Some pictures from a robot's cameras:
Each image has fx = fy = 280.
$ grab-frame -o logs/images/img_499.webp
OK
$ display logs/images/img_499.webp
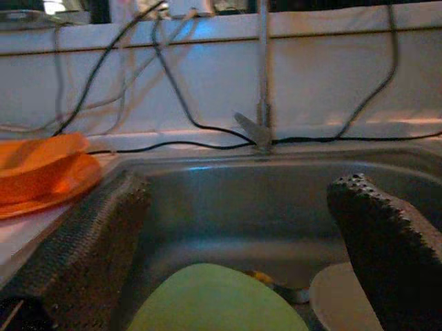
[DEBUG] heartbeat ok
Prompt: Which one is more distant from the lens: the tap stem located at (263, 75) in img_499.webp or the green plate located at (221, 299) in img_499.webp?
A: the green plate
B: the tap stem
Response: B

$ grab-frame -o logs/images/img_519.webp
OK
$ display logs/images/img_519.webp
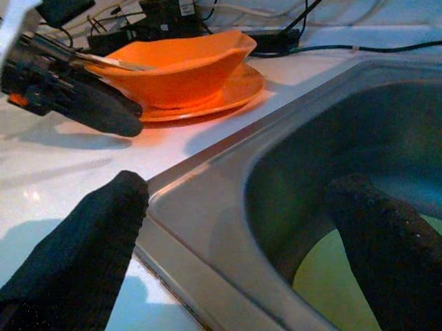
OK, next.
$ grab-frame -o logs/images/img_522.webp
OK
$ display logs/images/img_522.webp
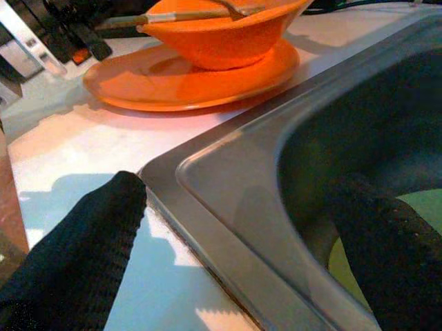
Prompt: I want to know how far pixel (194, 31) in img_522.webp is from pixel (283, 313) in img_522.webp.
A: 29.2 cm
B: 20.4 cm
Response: B

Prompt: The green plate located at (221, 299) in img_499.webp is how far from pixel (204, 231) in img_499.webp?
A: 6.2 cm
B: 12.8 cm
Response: B

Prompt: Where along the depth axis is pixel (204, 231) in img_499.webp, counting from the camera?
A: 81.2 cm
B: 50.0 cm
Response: B

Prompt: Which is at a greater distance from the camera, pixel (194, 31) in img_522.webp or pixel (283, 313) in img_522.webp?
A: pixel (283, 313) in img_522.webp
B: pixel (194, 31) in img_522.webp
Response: B

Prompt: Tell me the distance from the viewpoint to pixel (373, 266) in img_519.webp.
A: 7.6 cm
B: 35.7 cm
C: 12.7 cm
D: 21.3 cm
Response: A

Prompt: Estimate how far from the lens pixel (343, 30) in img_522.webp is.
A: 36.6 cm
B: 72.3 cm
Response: A

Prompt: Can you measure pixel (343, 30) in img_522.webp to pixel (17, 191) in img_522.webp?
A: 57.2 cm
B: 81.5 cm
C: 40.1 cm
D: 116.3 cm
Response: C

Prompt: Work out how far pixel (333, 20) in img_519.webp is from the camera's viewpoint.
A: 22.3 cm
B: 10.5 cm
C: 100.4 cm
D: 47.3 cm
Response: D

